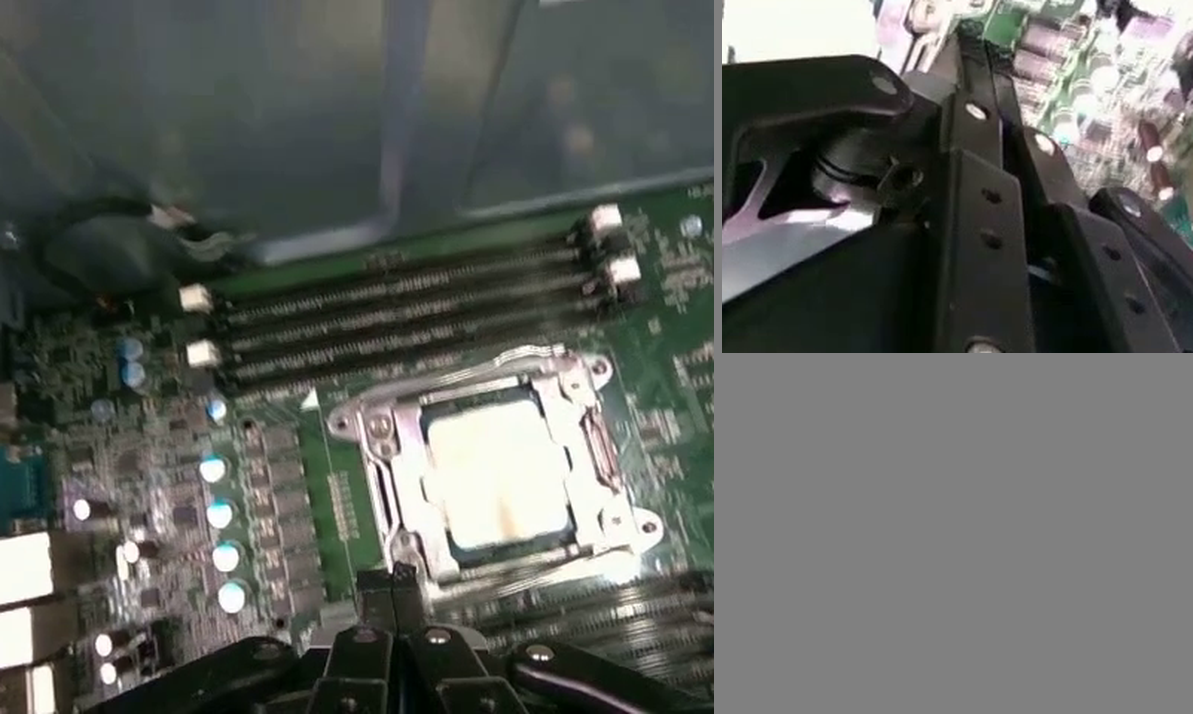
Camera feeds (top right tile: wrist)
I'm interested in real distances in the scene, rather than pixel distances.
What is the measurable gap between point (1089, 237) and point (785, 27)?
0.412 ft

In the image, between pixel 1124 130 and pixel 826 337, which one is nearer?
pixel 826 337

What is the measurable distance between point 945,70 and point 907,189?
4.7 centimetres

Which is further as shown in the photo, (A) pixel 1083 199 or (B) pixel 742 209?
(A) pixel 1083 199

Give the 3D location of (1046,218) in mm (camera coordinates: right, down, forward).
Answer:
(14, 7, 103)

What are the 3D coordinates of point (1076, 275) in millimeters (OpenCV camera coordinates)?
(17, 14, 90)

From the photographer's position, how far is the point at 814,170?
10.7 cm

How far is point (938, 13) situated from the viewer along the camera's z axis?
0.177 metres

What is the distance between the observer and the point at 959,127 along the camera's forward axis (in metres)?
0.113

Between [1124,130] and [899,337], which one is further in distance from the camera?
[1124,130]

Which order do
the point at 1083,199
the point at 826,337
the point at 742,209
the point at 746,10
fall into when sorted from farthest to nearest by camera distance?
1. the point at 746,10
2. the point at 1083,199
3. the point at 742,209
4. the point at 826,337

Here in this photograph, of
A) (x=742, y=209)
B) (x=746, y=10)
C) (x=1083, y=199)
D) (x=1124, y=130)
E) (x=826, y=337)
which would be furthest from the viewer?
(x=1124, y=130)

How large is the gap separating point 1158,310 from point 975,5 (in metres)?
0.116

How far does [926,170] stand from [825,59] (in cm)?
2.7

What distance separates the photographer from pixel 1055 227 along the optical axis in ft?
0.327

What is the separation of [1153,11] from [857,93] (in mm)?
92

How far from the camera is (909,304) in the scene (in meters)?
0.077

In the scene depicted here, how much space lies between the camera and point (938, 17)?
0.178 metres

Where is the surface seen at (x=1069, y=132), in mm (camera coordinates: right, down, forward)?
(37, -15, 206)

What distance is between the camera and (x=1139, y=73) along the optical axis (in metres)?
0.194

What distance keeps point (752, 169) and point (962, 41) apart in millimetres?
73

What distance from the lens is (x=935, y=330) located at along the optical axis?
0.066 m

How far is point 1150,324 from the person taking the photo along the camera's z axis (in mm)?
84
